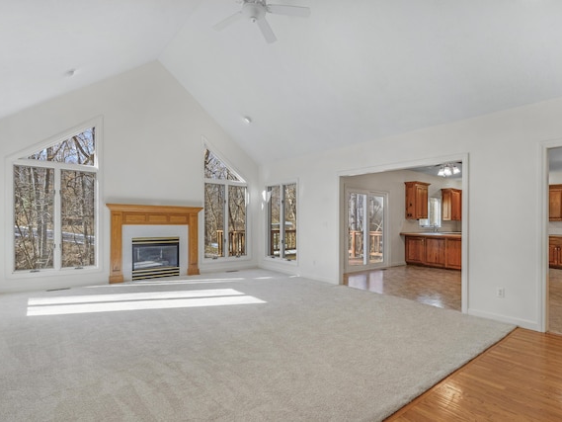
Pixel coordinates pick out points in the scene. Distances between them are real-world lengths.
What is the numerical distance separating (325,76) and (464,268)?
10.7 feet

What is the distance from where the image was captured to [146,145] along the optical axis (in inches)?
269

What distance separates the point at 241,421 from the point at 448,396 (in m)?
1.44

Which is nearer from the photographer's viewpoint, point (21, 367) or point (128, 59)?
point (21, 367)

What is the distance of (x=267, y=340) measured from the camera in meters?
3.40

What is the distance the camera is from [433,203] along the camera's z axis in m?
9.73

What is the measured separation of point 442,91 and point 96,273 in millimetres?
6335

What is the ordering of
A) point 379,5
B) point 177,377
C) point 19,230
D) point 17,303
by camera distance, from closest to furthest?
point 177,377
point 379,5
point 17,303
point 19,230

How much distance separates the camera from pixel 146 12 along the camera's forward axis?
4393 mm

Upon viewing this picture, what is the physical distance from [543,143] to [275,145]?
15.5ft

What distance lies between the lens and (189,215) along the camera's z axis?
720cm

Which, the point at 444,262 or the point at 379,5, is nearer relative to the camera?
the point at 379,5

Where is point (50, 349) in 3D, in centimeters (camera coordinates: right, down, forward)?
(-213, 128, 319)

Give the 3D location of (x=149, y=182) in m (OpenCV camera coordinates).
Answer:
(-2.62, -0.57, 6.85)

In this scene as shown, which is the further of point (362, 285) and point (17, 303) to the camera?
point (362, 285)

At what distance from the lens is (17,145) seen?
18.4ft

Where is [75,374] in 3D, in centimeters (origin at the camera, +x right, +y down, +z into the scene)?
(-160, 127, 269)

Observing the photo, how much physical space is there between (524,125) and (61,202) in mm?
7054

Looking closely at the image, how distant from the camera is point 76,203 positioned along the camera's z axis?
6170 millimetres

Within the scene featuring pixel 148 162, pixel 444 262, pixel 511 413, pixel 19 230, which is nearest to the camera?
pixel 511 413

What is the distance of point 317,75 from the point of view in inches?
195

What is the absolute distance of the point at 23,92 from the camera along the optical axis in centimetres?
482

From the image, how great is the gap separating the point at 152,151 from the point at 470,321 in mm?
6161
